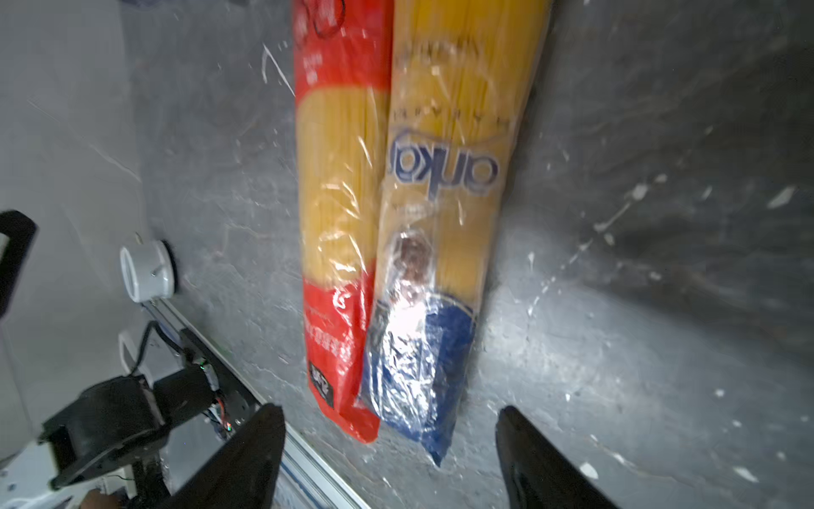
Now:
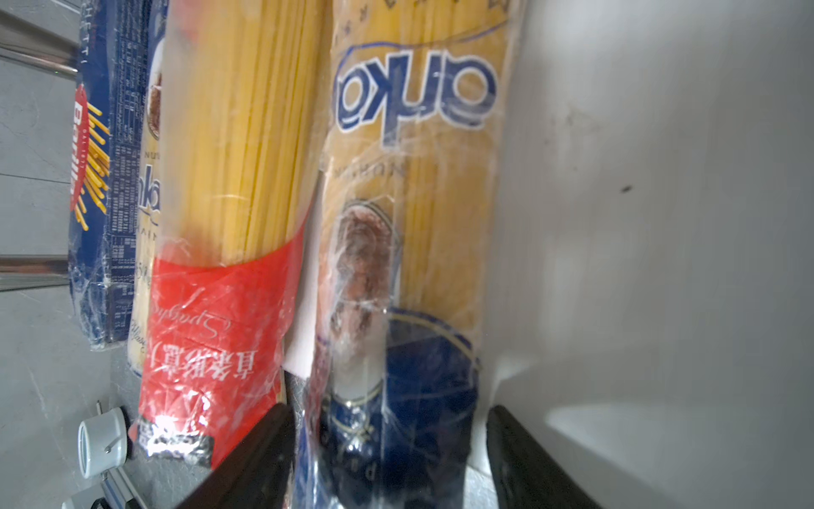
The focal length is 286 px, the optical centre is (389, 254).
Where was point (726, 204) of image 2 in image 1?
out of view
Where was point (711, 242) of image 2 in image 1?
out of view
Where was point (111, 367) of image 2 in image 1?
[146, 200]
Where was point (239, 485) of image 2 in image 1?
on the gripper
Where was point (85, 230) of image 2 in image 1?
out of view
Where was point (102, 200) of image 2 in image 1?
out of view
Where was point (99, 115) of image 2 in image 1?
out of view
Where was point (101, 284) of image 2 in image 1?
out of view
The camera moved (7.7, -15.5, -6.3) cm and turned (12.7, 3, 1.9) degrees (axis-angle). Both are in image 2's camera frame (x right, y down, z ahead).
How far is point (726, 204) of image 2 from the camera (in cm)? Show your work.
In image 1: out of view, so can't triangulate
Depth ~ 6.8 cm
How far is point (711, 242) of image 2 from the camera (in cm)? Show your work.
In image 1: out of view, so can't triangulate
Depth ~ 6.9 cm
